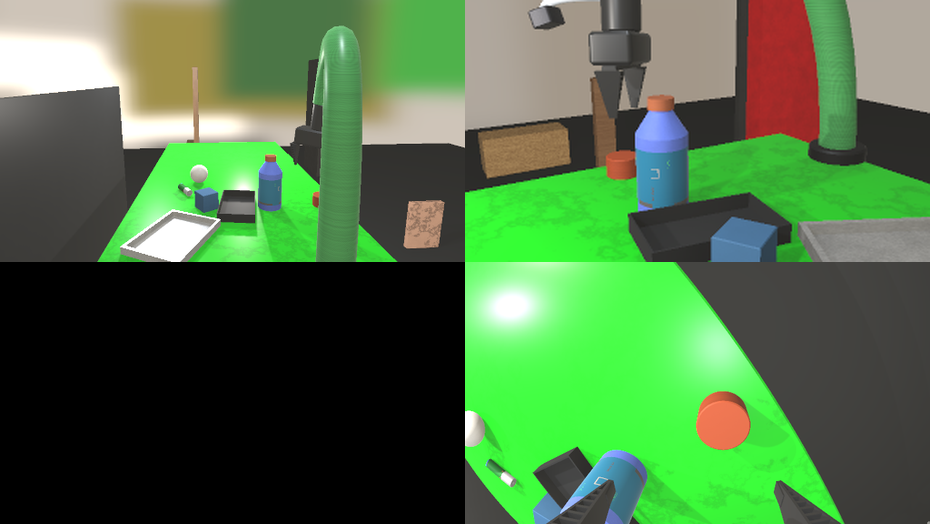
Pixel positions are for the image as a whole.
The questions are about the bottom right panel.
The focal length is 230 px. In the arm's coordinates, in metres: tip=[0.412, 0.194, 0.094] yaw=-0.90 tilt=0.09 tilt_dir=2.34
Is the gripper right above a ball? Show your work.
Ball: pixel (474, 428)
Where the gripper would land: (701, 438)
Gap right in the image ~ -0.336 m
Gap up in the image ~ -0.022 m, after correcting for the viewing angle (in raw pixels, the point is above the landing spot)
Image right, in the arm's axes = (cos(yaw), sin(yaw)) = (cos(-0.90), sin(-0.90)) = (0.622, -0.783)
Image up, in the arm's axes = (-sin(yaw), cos(yaw)) = (0.783, 0.622)
Move = gap right * image right + gap up * image up = -0.336 * (0.622, -0.783) + (-0.022) * (0.783, 0.622) = (-0.226, 0.249) m
Target = tip + move = (0.412, 0.194) + (-0.226, 0.249) = (0.186, 0.443) m
Length of the move = sqrt((-0.226)**2 + 0.249**2) = 0.336 m
Lined up (within 0.02 m)? 0.336 >= 0.02, so no
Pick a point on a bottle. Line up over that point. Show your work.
Bottle: pixel (625, 482)
Where the gripper would land: (701, 438)
Gap right in the image ~ -0.073 m
Gap up in the image ~ -0.047 m
Image right, in the arm's axes = (cos(yaw), sin(yaw)) = (cos(-0.90), sin(-0.90)) = (0.622, -0.783)
Image up, in the arm's axes = (-sin(yaw), cos(yaw)) = (0.783, 0.622)
Move = gap right * image right + gap up * image up = -0.073 * (0.622, -0.783) + (-0.047) * (0.783, 0.622) = (-0.082, 0.028) m
Target = tip + move = (0.412, 0.194) + (-0.082, 0.028) = (0.330, 0.222) m
Length of the move = sqrt((-0.082)**2 + 0.028**2) = 0.087 m
Already lined up (within 0.02 m)? 0.087 >= 0.02, so no
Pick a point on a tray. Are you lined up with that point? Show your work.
Tray: pixel (565, 476)
Where the gripper would land: (701, 438)
Gap right in the image ~ -0.186 m
Gap up in the image ~ -0.091 m
Image right, in the arm's axes = (cos(yaw), sin(yaw)) = (cos(-0.90), sin(-0.90)) = (0.622, -0.783)
Image up, in the arm's axes = (-sin(yaw), cos(yaw)) = (0.783, 0.622)
Move = gap right * image right + gap up * image up = -0.186 * (0.622, -0.783) + (-0.091) * (0.783, 0.622) = (-0.187, 0.089) m
Target = tip + move = (0.412, 0.194) + (-0.187, 0.089) = (0.225, 0.283) m
Length of the move = sqrt((-0.187)**2 + 0.089**2) = 0.207 m
Lined up (within 0.02 m)? 0.207 >= 0.02, so no
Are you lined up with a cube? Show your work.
Cube: pixel (546, 510)
Where the gripper would land: (701, 438)
Gap right in the image ~ -0.223 m
Gap up in the image ~ -0.143 m
Image right, in the arm's axes = (cos(yaw), sin(yaw)) = (cos(-0.90), sin(-0.90)) = (0.622, -0.783)
Image up, in the arm's axes = (-sin(yaw), cos(yaw)) = (0.783, 0.622)
Move = gap right * image right + gap up * image up = -0.223 * (0.622, -0.783) + (-0.143) * (0.783, 0.622) = (-0.251, 0.086) m
Target = tip + move = (0.412, 0.194) + (-0.251, 0.086) = (0.161, 0.280) m
Length of the move = sqrt((-0.251)**2 + 0.086**2) = 0.265 m
Lined up (within 0.02 m)? 0.265 >= 0.02, so no
